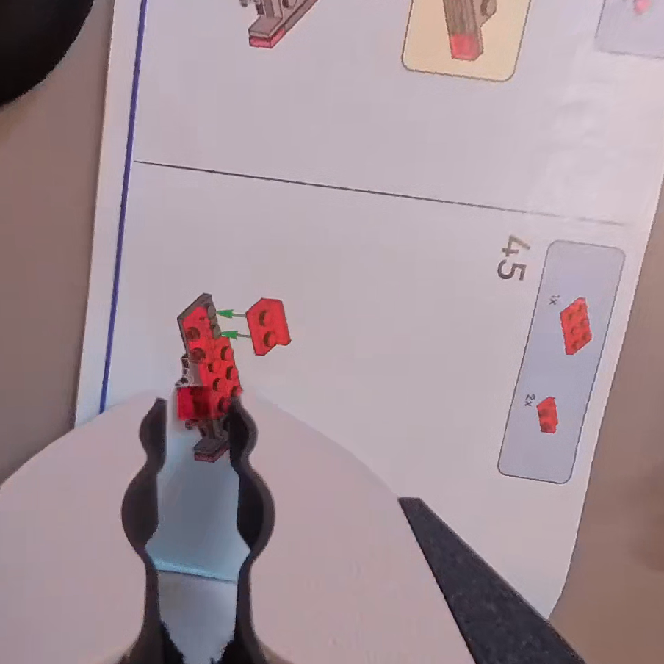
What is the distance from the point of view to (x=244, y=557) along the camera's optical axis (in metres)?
0.14

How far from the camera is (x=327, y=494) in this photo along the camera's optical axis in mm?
95

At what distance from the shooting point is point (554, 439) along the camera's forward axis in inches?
6.17

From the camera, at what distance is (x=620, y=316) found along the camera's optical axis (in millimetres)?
159

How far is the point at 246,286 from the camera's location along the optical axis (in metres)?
0.14

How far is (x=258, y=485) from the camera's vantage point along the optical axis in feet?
0.31

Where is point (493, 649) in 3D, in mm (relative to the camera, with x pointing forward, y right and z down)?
(71, 19, 39)

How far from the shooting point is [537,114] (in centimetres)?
15.5

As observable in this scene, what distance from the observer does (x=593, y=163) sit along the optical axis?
157 millimetres

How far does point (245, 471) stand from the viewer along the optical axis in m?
0.10
